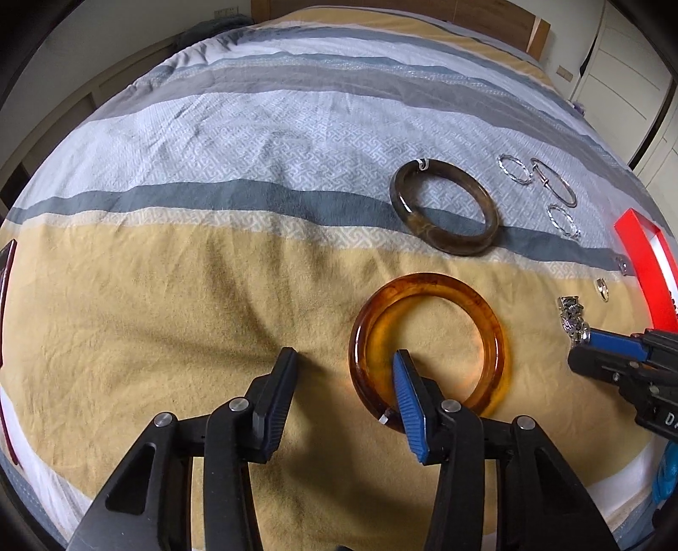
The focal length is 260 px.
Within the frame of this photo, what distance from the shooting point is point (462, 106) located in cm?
25.4

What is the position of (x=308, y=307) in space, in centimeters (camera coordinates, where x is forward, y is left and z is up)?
(11.3, 1.6, -0.8)

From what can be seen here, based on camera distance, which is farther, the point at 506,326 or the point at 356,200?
the point at 356,200

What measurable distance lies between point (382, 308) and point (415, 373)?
35mm

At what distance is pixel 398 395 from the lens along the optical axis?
3.57 inches

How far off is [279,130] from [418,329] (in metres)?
0.181

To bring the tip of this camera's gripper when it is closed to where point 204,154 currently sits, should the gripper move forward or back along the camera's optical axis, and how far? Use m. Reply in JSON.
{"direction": "forward", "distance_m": 0.024}

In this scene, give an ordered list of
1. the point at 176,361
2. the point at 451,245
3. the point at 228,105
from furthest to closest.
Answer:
the point at 228,105 > the point at 451,245 > the point at 176,361

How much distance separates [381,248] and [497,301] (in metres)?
0.070

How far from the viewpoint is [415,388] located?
0.264ft

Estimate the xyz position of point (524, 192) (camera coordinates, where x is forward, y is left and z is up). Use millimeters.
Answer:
(175, -154, 83)

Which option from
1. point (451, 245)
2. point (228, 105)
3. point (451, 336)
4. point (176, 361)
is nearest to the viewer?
point (176, 361)

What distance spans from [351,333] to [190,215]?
0.110 meters

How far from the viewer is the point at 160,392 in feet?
0.288

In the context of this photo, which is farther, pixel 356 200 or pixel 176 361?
pixel 356 200

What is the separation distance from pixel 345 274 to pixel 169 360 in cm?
9.2

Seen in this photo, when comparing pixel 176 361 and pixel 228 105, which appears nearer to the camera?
pixel 176 361

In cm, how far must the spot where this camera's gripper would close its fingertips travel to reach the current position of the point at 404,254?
6.1

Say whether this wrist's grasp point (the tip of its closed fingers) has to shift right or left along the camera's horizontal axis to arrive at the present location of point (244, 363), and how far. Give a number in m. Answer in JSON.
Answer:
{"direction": "left", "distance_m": 0.041}

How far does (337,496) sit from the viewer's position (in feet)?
0.261

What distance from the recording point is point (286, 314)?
11.0 cm

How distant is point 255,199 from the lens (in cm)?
13.6

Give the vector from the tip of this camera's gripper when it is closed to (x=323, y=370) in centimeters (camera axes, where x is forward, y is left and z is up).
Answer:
(-2.8, 0.9, 0.2)

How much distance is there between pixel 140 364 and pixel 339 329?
0.319 ft

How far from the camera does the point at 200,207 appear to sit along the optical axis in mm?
130

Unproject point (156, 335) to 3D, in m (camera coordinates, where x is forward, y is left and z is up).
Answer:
(0.097, 0.088, -0.022)

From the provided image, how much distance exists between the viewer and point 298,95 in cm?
22.1
